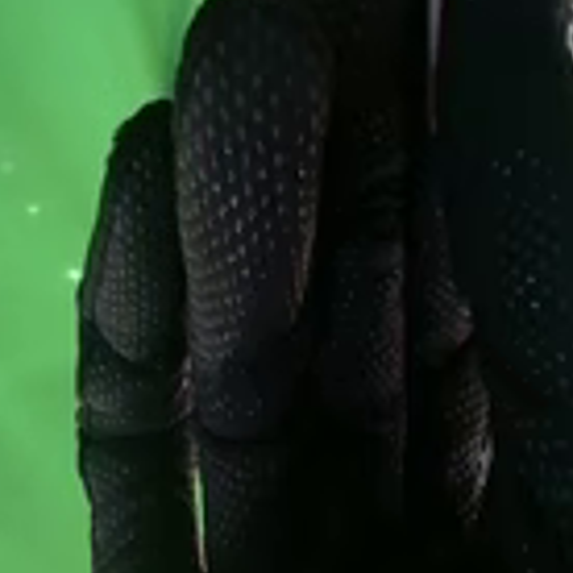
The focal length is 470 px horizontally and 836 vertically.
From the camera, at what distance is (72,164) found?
1.049 meters

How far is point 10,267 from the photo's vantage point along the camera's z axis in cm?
100.9

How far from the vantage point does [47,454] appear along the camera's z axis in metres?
1.152

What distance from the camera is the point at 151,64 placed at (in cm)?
112.4

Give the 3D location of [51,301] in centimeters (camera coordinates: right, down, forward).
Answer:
(-53.7, 1.8, 108.2)

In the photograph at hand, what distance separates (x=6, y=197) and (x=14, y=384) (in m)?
0.249

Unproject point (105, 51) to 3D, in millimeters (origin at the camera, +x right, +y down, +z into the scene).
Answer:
(-403, -295, 1045)

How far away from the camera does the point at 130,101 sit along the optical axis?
1.106 m

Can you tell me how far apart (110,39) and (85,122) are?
0.118 meters

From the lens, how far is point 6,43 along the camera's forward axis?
0.911 metres

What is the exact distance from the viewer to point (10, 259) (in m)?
1.005

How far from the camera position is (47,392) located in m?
1.122

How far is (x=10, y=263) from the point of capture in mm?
1006

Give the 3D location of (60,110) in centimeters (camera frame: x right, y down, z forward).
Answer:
(-48.5, -21.4, 100.6)
